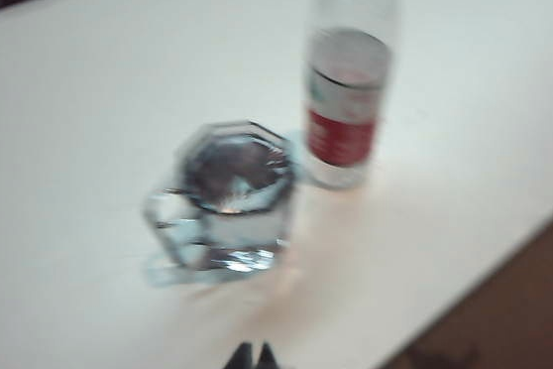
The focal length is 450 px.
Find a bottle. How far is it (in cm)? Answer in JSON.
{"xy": [353, 23], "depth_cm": 29.5}
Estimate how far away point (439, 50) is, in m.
0.553
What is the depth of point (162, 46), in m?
0.526
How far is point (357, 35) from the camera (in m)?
0.298
